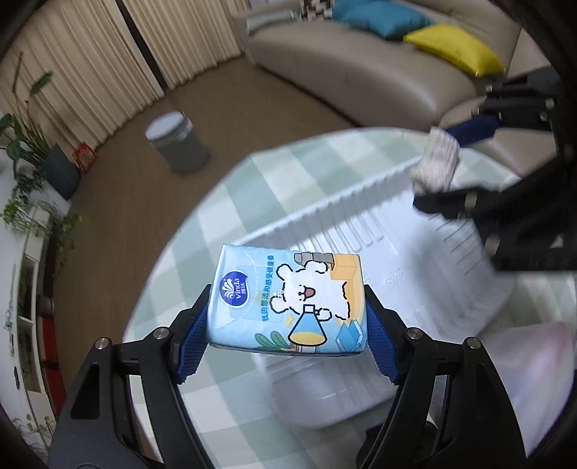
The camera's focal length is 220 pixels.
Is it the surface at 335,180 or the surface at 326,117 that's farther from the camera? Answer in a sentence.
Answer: The surface at 326,117 is farther.
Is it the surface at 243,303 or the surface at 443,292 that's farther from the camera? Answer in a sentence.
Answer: The surface at 443,292 is farther.
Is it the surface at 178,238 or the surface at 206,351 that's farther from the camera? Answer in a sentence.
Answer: The surface at 178,238 is farther.
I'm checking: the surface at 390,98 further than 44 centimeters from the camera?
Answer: yes
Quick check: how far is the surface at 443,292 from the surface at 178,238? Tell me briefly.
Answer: Approximately 32.4 centimeters.
